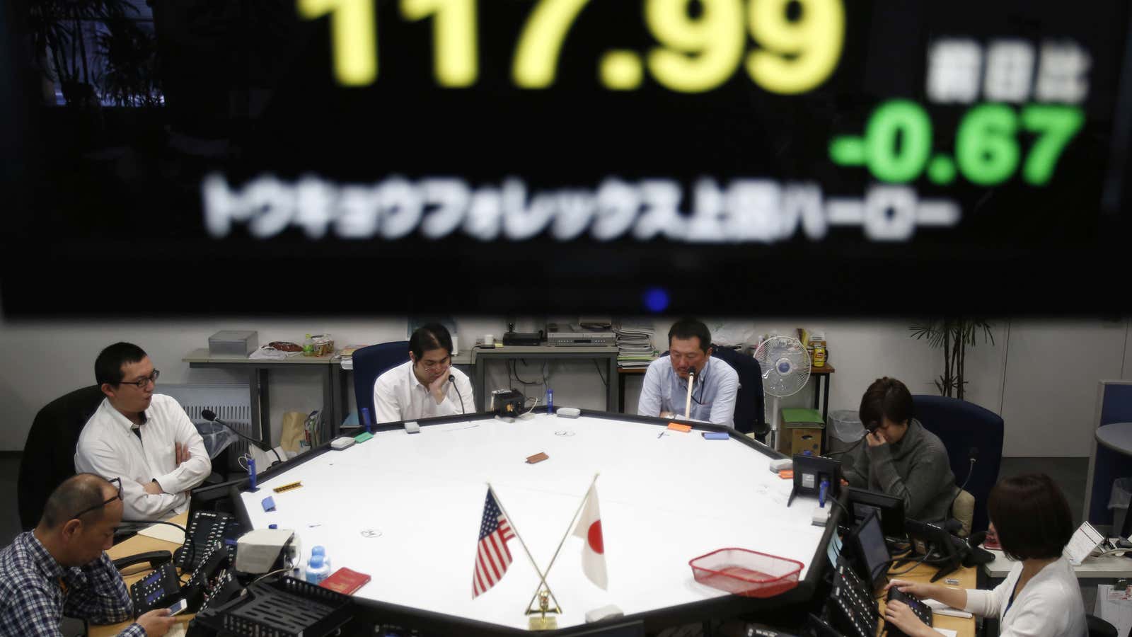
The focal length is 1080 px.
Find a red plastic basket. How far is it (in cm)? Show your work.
Location: (746, 572)
Endpoints: (688, 565), (797, 577)
Apparent size = sqrt((797 - 688)**2 + (577 - 565)**2) = 110 px
Actual size ~ 35.0 cm
Distance from the camera = focal length * actual size / apparent size = 1080 * 35.0 / 110 = 343.6 cm
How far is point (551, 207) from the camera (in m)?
1.73
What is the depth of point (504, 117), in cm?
171.4
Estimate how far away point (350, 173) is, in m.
1.72
